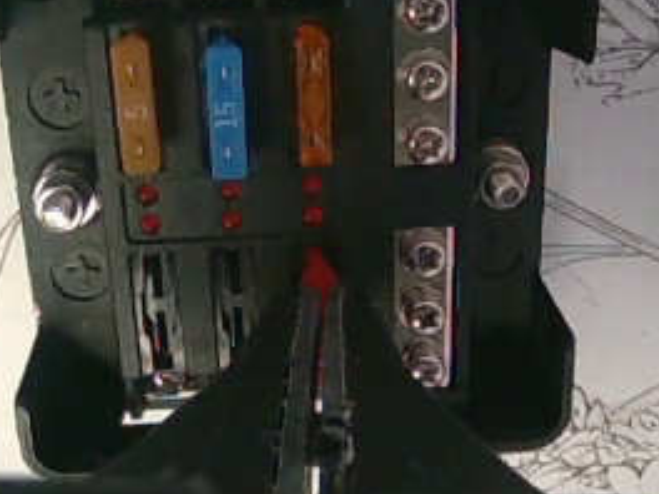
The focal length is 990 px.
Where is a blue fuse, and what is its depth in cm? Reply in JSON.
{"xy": [225, 61], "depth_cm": 13.7}
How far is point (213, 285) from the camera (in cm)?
15.4
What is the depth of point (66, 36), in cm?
14.2
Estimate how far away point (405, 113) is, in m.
0.147
